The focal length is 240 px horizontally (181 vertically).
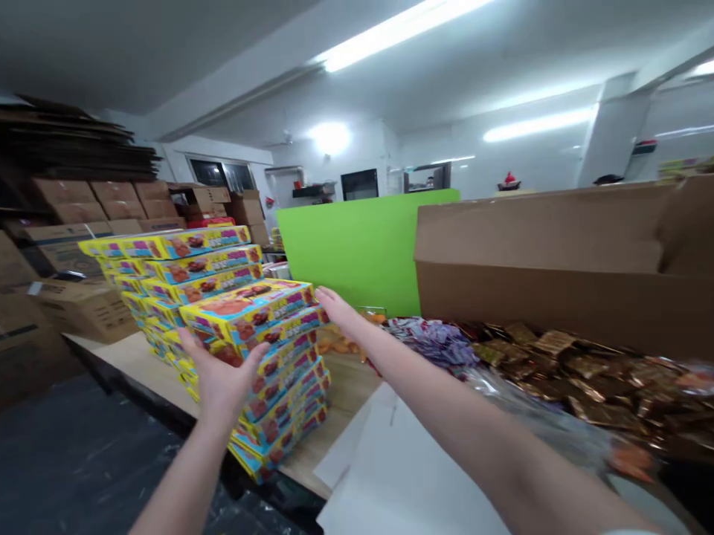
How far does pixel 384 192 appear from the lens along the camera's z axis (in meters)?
4.236

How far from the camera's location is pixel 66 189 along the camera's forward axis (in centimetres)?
140.4

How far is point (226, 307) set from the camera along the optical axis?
1.064 feet

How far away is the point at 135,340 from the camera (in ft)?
2.759

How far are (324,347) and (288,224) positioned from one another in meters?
0.580

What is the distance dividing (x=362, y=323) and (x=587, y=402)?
550mm

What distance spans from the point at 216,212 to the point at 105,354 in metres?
2.169

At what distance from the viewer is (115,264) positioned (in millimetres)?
434

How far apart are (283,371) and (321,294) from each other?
0.186 meters

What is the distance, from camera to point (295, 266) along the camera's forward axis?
0.945 m

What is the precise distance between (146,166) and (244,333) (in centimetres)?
275.5

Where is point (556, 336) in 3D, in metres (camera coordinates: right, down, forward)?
(0.464, 0.222, 0.662)

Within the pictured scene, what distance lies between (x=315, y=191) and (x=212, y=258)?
4133 millimetres

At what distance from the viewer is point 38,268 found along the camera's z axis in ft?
4.492

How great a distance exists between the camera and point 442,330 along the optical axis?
77.9 cm

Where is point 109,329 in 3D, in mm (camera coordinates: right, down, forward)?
(-1038, 353, 804)

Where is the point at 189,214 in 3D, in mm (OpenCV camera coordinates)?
(-1768, -743, 2214)

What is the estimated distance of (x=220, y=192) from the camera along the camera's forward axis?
7.476ft
